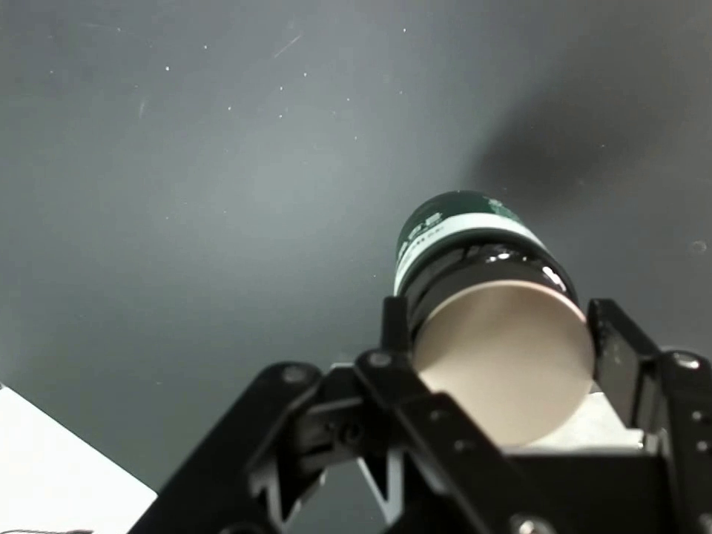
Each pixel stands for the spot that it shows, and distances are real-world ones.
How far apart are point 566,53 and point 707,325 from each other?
210 millimetres

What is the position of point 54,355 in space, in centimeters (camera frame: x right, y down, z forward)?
(-26.0, 7.7, 49.7)

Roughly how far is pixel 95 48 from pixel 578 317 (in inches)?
14.03

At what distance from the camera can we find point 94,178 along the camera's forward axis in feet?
1.354

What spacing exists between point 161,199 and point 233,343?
0.414 feet

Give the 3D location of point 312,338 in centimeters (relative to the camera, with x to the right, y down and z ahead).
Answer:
(-3.4, 5.7, 43.4)

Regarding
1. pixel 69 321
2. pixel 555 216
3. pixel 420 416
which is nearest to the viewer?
pixel 420 416

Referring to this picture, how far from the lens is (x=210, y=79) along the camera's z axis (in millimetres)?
363

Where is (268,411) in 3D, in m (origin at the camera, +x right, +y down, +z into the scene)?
(-0.016, 0.027, 0.104)

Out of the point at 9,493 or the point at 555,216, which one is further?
the point at 9,493

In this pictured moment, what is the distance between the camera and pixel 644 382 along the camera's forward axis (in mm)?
125

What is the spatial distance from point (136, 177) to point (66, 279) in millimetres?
118

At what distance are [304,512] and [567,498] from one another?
0.470 meters

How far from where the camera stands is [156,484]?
1.779 ft

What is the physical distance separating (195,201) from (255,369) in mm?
147

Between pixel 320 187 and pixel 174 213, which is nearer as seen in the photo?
pixel 320 187

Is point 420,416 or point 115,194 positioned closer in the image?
point 420,416

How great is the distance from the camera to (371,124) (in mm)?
353

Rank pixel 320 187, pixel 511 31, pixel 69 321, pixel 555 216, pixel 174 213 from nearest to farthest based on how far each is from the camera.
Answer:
pixel 511 31
pixel 555 216
pixel 320 187
pixel 174 213
pixel 69 321

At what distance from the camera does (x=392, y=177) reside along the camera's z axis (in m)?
0.365

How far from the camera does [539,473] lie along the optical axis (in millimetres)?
89

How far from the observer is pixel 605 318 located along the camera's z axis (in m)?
0.148

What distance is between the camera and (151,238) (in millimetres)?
425
